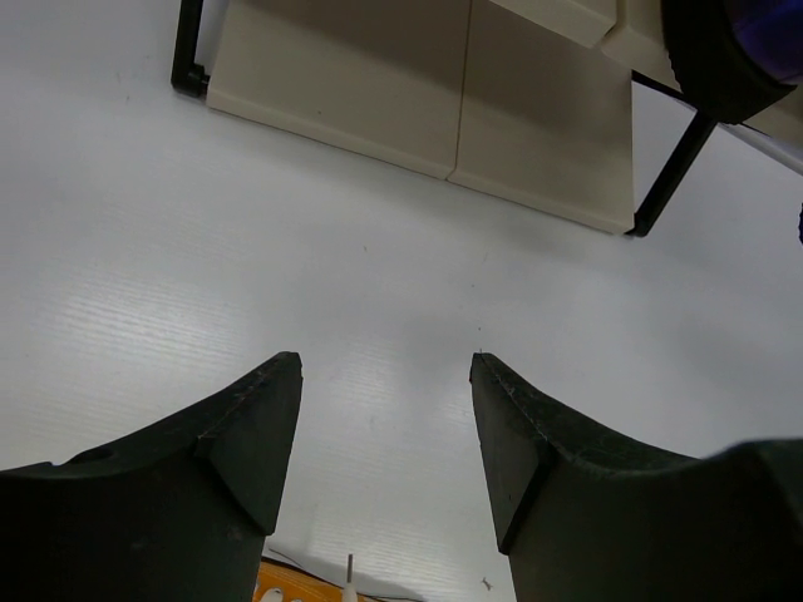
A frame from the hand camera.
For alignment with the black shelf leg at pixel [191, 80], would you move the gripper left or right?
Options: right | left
left
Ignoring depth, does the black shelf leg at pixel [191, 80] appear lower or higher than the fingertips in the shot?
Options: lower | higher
higher
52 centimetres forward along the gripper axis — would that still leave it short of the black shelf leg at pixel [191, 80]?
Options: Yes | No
No
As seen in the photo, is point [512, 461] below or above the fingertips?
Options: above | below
below
